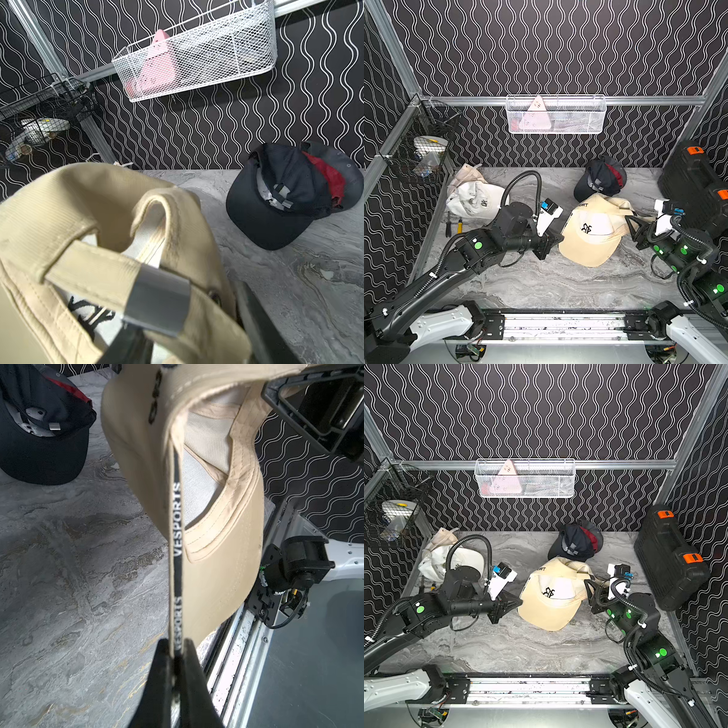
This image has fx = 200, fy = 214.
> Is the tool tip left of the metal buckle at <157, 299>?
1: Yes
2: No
2
